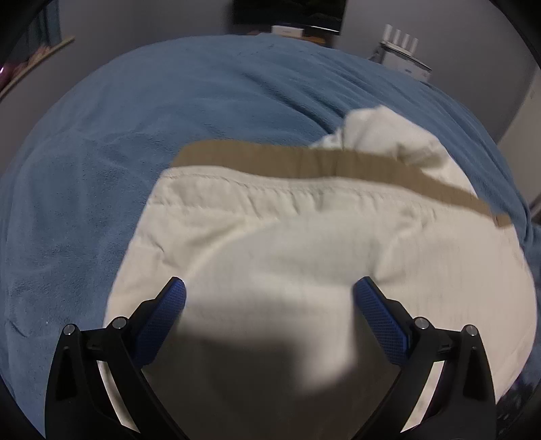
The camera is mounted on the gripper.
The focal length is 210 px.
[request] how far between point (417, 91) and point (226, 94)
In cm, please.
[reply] My estimate is 59.9 centimeters.
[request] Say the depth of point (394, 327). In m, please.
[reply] 0.067 meters, roughly.
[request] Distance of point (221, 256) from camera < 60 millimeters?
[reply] No.
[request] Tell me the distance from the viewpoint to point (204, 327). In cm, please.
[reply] 10.4 centimeters from the camera.
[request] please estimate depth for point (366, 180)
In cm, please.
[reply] I'd estimate 12.9 centimeters.
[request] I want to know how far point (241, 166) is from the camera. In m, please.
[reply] About 0.145 meters from the camera.
